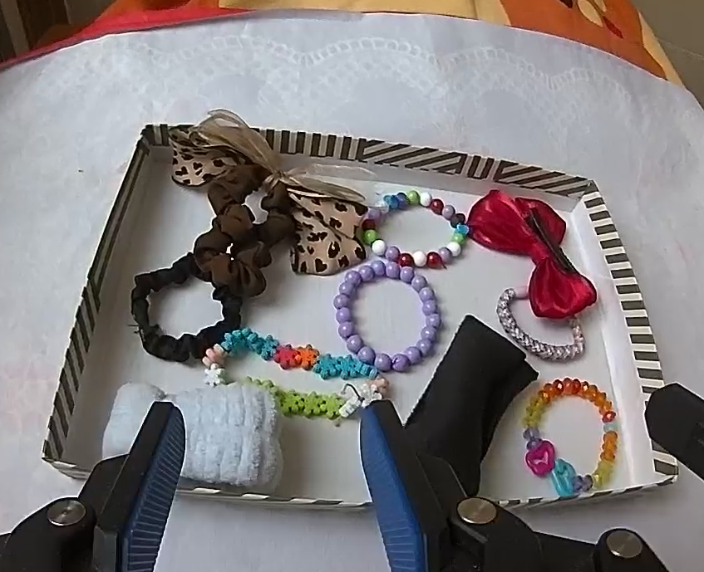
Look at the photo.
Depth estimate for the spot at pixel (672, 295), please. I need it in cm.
about 36.0 cm

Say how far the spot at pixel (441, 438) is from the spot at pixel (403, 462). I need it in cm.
about 14.3 cm

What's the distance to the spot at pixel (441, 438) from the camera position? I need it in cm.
about 22.9 cm

